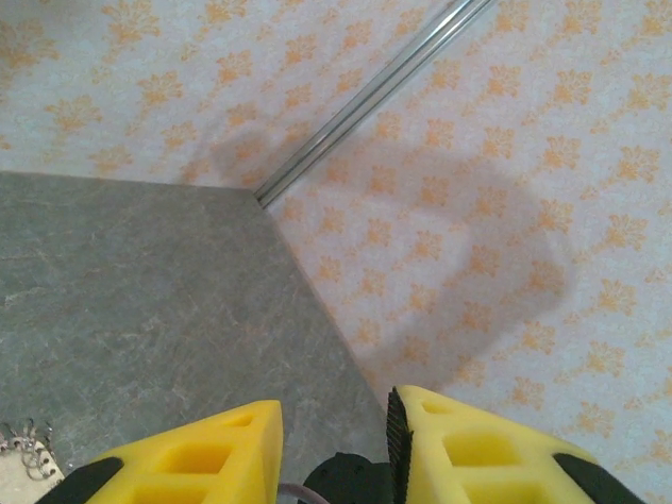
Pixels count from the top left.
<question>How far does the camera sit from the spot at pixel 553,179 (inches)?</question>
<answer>Somewhere near 24.6in.</answer>
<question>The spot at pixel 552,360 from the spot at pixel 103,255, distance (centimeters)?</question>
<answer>That's roughly 64.8cm.</answer>
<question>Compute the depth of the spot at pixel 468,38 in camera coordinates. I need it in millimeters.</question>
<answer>Around 665mm.</answer>
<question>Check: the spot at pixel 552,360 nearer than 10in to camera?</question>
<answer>No.</answer>
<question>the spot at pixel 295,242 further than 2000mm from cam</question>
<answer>No.</answer>
